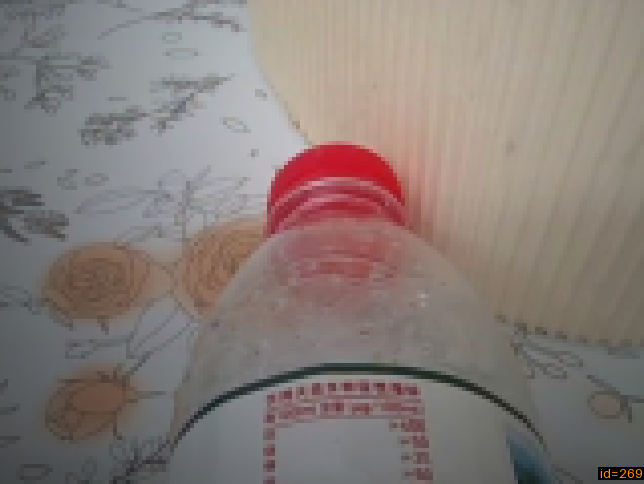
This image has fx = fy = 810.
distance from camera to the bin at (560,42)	147mm
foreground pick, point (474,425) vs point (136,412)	Point (474,425)
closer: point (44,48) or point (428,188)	Point (428,188)
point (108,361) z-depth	193mm
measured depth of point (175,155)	247mm
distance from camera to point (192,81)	274mm
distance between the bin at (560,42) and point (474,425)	72mm
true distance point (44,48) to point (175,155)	81mm
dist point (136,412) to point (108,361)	17mm
